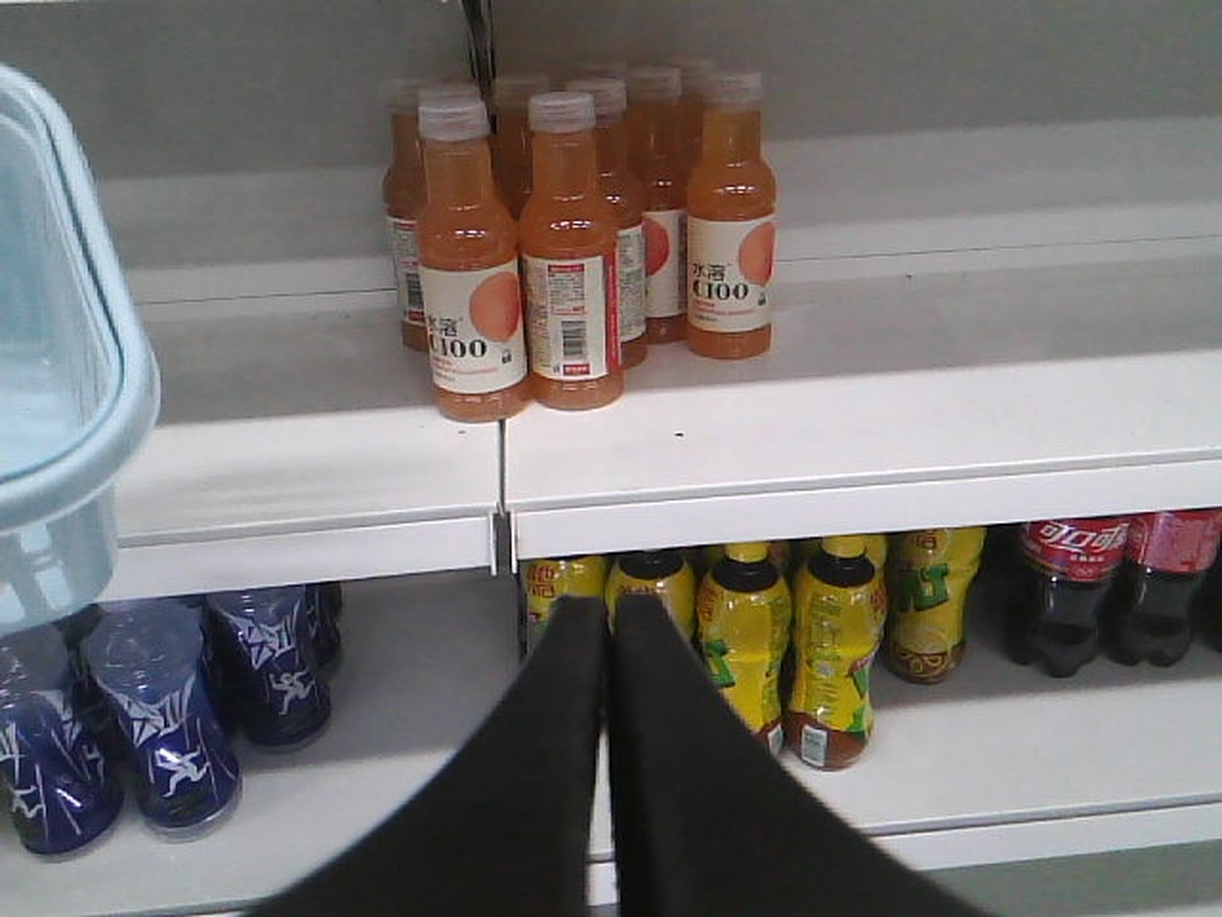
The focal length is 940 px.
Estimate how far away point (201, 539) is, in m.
0.51
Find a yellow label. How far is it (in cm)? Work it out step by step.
Pixel: (837, 619)
Endpoints: (795, 646), (873, 654)
Size in the image = √((873 - 795)² + (654 - 646)²) = 78 px
Physical size ≈ 5.4 cm
Depth = focal length · physical size / size in the image = 940 · 5.4 / 78 = 65.1 cm
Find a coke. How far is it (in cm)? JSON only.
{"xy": [1072, 554], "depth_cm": 75.2}
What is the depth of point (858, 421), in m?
0.60
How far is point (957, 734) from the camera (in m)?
0.76
